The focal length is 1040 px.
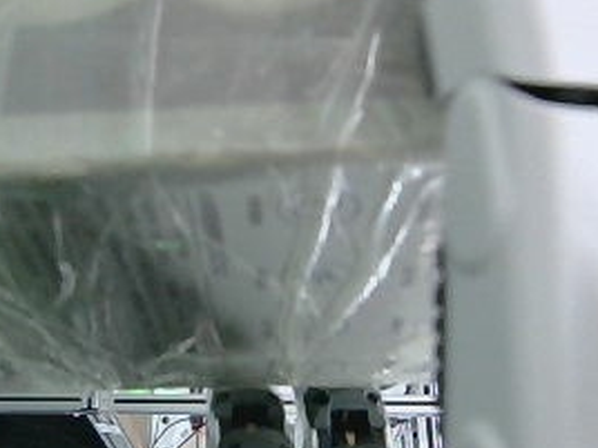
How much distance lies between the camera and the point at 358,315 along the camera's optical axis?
13.7cm

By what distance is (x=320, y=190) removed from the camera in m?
0.105

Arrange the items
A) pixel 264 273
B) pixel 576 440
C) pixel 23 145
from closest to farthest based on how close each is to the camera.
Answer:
pixel 576 440
pixel 23 145
pixel 264 273

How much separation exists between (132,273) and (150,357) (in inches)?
1.35

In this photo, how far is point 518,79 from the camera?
0.264ft

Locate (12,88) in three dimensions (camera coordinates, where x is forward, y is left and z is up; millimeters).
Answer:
(106, 30, 14)

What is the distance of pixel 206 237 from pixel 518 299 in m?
0.049

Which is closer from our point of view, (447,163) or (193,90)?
(447,163)

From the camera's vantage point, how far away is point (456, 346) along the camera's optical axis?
7.9 cm

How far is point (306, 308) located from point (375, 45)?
0.040m

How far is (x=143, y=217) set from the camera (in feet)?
0.366

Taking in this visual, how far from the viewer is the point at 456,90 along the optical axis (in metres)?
0.084

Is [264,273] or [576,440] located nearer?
[576,440]

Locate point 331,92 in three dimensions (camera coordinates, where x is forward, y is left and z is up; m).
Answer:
(0.105, -0.003, 0.013)

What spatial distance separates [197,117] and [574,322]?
4.5 cm

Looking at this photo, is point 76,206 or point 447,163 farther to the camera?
point 76,206

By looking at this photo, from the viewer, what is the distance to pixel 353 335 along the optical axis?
0.146 metres

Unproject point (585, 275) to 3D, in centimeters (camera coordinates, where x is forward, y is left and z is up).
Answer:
(7.5, -2.0, -0.4)

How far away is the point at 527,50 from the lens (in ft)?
0.264

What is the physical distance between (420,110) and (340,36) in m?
0.013

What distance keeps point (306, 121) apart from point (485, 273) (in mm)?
31

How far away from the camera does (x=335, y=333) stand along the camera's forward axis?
0.145 meters

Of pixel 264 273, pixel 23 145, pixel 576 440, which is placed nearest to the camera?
pixel 576 440
